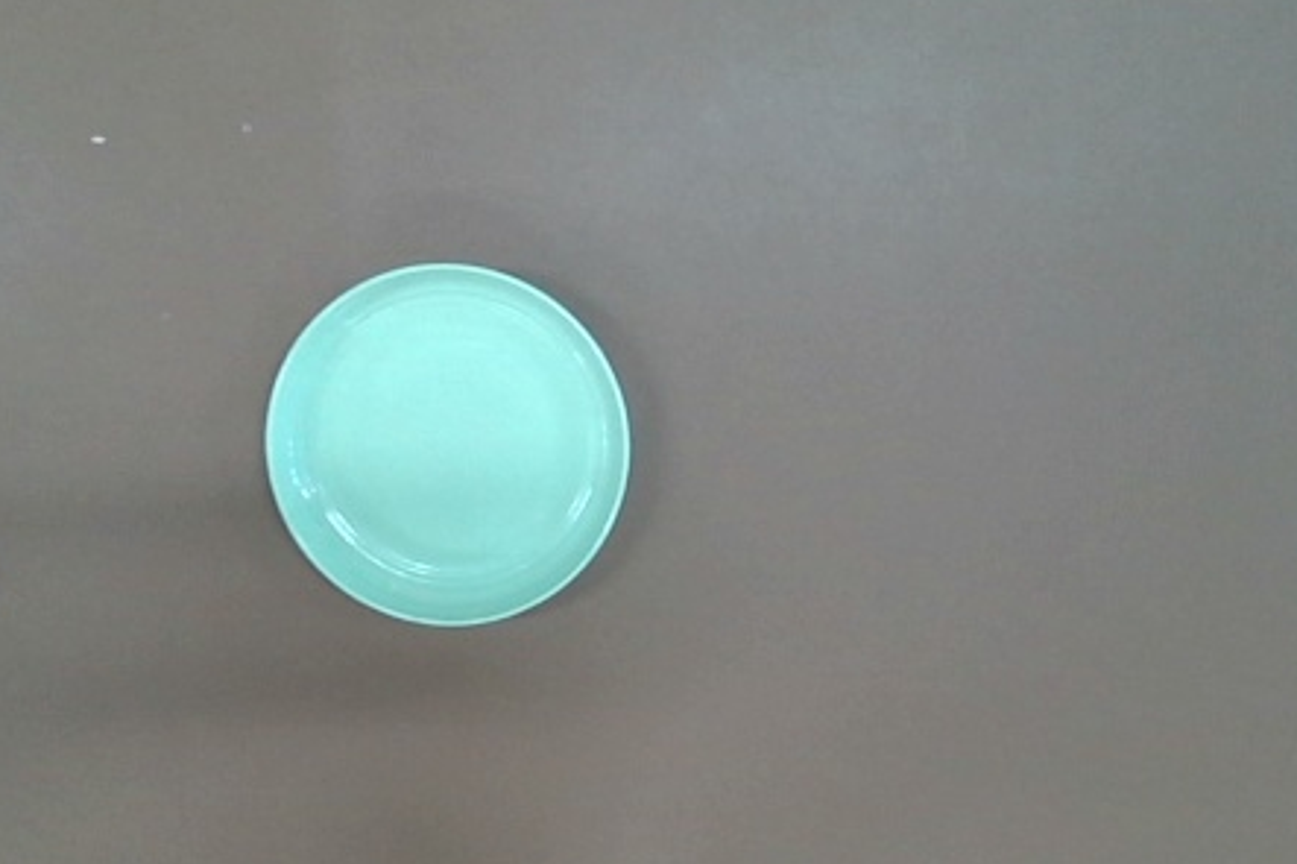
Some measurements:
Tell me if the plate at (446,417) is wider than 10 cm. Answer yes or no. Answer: Yes.
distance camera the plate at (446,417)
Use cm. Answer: 63.5 cm.
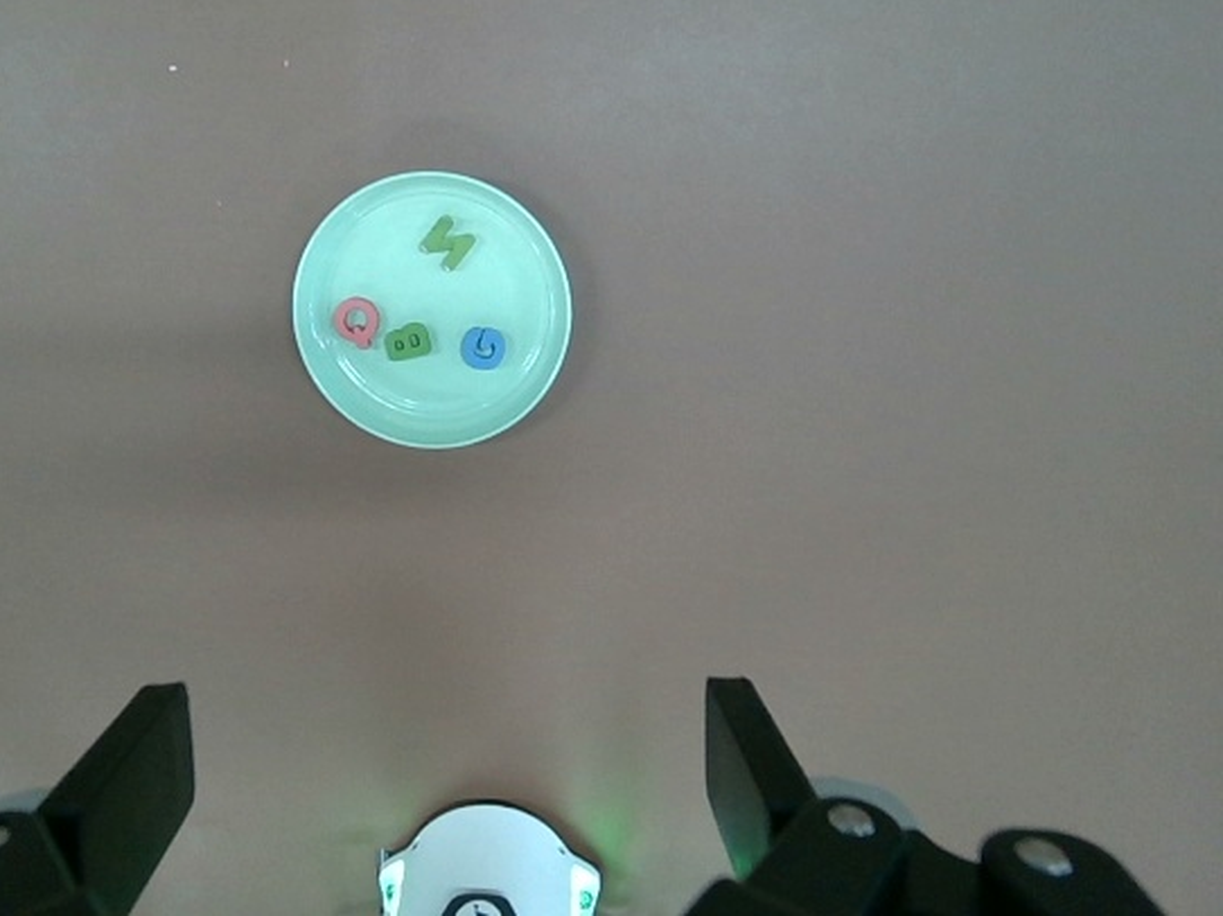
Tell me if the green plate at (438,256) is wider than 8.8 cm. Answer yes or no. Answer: Yes.
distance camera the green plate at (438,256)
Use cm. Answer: 63.2 cm.
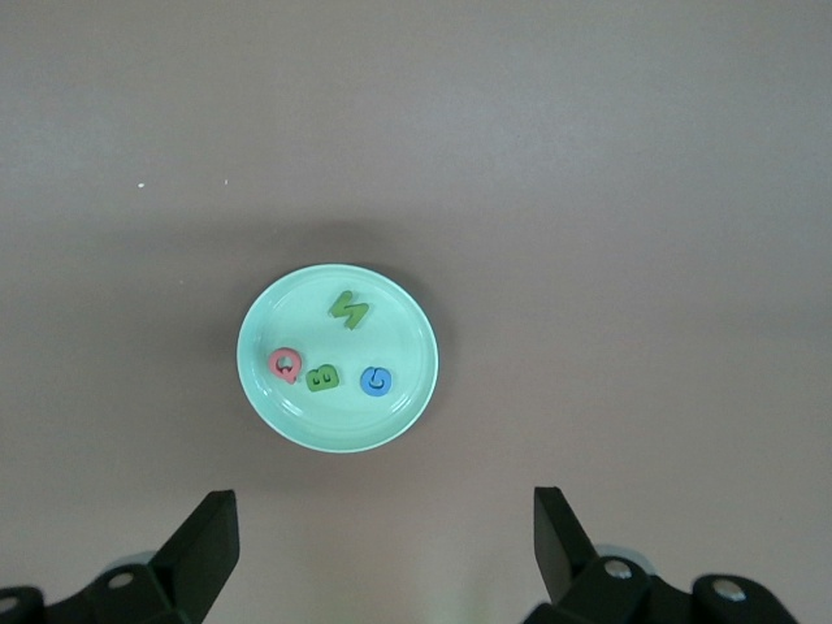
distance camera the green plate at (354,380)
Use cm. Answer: 52.4 cm.
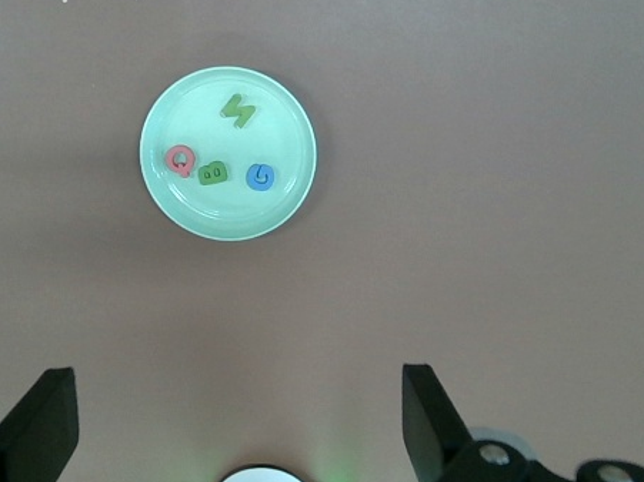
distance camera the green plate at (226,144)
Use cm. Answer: 63.9 cm.
